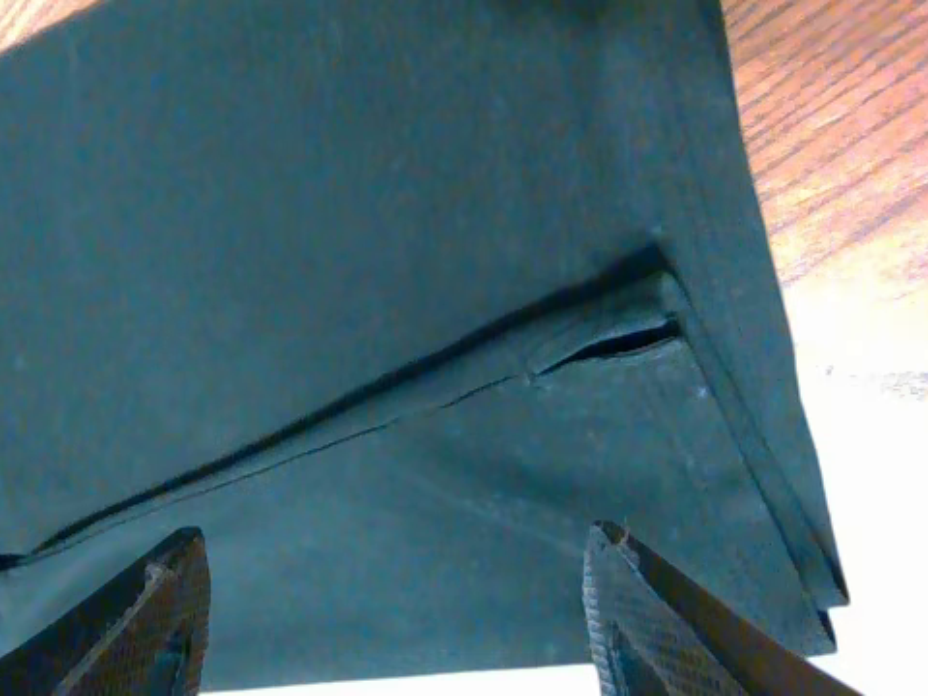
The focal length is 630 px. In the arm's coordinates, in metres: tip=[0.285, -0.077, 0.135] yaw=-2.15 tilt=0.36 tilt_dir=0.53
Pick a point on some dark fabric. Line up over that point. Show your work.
Dark fabric: at (296, 277)
Spot straight below the gripper: (525, 339)
Gap right in the picture ≈ -0.092 m
Gap up in the picture ≈ 0.018 m
Picture right, in the arm's axes = (cos(yaw), sin(yaw)) = (cos(-2.15), sin(-2.15)) = (-0.547, -0.837)
Picture up, in the arm's axes = (-sin(yaw), cos(yaw)) = (0.837, -0.547)
Move = gap right × picture right + gap up × picture up = -0.092 × (-0.547, -0.837) + 0.018 × (0.837, -0.547) = (0.065, 0.067) m
Target = tip + move = (0.285, -0.077) + (0.065, 0.067) = (0.350, -0.010) m
Distance to move = √(0.065² + 0.067²) = 0.093 m
Lined up already (within 0.02 m)? 0.093 ≥ 0.02, so no
